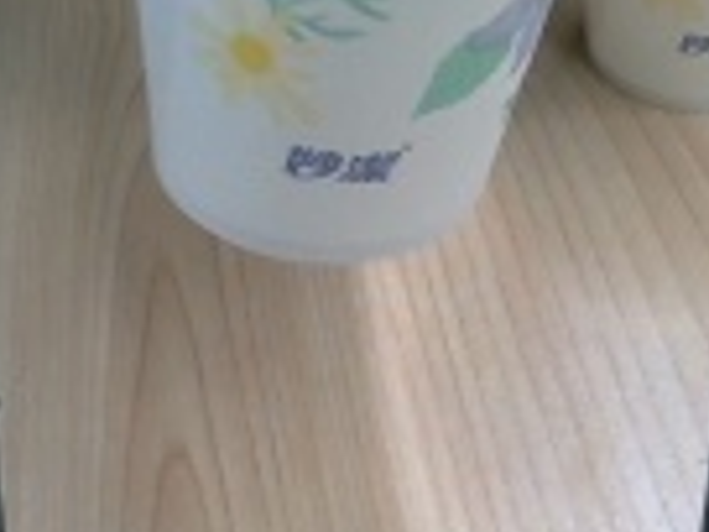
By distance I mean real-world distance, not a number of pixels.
Report the point-to-point distance between point (424,127) and point (153,524). 4.0 inches
Check whether the distance from the camera to point (701,362) is below 15 inches. Yes or no? yes
Estimate the camera's range to point (492,425). 8.7 inches
Do you think point (153,524) or point (237,106) is closer to the camera? point (237,106)
